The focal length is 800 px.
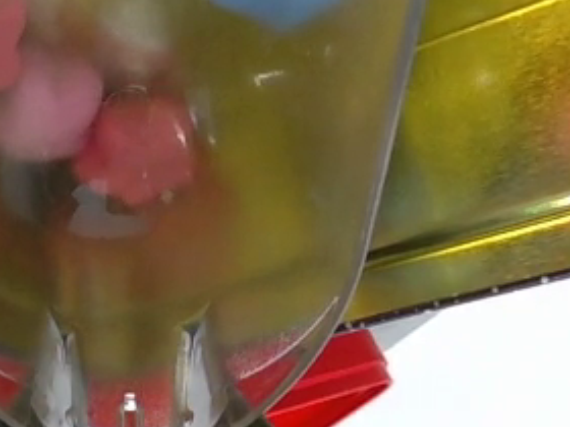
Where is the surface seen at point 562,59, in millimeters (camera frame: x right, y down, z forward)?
(43, -24, 139)

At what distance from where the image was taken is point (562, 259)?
13.5 centimetres

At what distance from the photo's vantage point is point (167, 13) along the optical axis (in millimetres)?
70

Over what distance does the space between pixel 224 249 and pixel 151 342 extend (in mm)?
14

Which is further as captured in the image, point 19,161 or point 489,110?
point 489,110

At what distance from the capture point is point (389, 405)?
0.586 m

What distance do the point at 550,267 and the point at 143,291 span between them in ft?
0.250

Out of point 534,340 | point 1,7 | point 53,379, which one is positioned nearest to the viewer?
point 1,7

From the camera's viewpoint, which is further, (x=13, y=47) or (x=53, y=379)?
(x=53, y=379)

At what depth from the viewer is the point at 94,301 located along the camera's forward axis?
8.3 cm

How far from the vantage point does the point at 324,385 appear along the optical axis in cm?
29.2

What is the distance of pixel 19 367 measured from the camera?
3.45 inches

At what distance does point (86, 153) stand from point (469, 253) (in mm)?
81

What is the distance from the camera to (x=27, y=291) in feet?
0.268

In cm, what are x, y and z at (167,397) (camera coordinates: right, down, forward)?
(-1.4, 2.2, 9.4)

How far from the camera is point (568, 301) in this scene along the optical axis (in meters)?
0.500

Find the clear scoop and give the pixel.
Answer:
(127,98)
